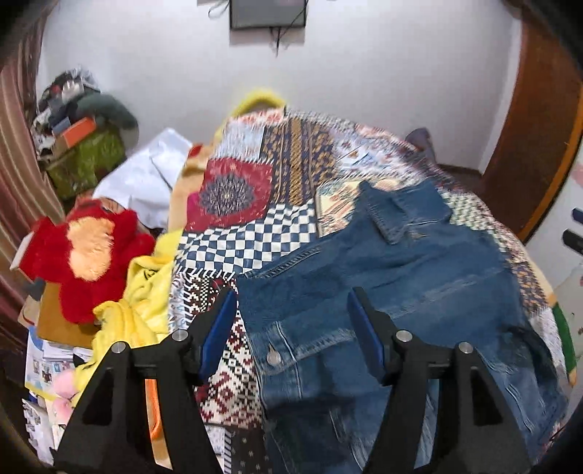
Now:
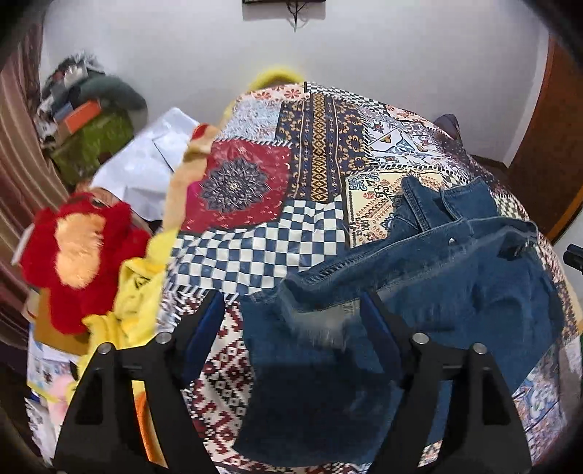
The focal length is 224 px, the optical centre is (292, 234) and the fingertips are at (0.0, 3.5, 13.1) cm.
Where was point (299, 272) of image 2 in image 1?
[281, 257]
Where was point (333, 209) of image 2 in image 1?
[306, 209]
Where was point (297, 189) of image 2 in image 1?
[278, 197]
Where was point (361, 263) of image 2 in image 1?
[326, 247]
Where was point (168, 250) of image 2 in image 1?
[175, 245]
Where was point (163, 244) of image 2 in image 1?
[169, 242]
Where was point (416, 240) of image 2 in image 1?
[367, 227]
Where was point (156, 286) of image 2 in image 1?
[166, 273]
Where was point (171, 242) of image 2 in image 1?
[177, 239]
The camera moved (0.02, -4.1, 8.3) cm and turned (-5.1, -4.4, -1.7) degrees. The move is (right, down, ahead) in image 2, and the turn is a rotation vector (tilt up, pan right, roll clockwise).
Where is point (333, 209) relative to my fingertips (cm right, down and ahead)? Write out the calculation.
Match in image 1: (306, 209)
Lens distortion: small
Corrected for the turn = (306, 209) rotated by (5.1, 4.4, 1.7) degrees = (325, 189)
Parallax in y = 189 - 209 = -20 px
Pixels from centre = 189 - 234 = -45 px
Depth = (focal length * move down - pixels from centre * move ahead) / parallax = (224 * (-4.1) - (-45) * 8.3) / (-20) = (-918.4 - (-373.5)) / (-20) = -544.9 / (-20) = 27.2 cm
Right of the camera = (x - centre x) * depth / focal length = (333 - 292) * 27.2 / 224 = 5.0 cm
Down from the camera = (y - centre y) * depth / focal length = (209 - 234) * 27.2 / 224 = -3.0 cm
Offset = (right, down, depth) - fingertips = (5.0, -3.0, 27.2) - (0.0, 3.5, 13.1) = (5.0, -6.5, 14.1) cm
Between the fingers? no
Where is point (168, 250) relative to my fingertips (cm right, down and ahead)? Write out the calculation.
Match in image 1: (175, 245)
Lens distortion: large, but it has little effect on this depth
Corrected for the turn = (175, 245) rotated by (5.1, 4.4, 1.7) degrees = (196, 222)
Parallax in x = 196 - 168 = 28 px
Pixels from centre = 196 - 292 = -96 px
Depth = (focal length * move right - pixels from centre * move ahead) / parallax = (224 * 0.02 - (-96) * 8.3) / 28 = (4.48 - (-796.8)) / 28 = 801.28 / 28 = 28.6 cm
Right of the camera ~ -17.8 cm
Down from the camera ~ 2.3 cm
Offset = (right, down, depth) - fingertips = (-17.8, 2.3, 28.6) - (0.0, 3.5, 13.1) = (-17.8, -1.2, 15.5) cm
Between the fingers? no
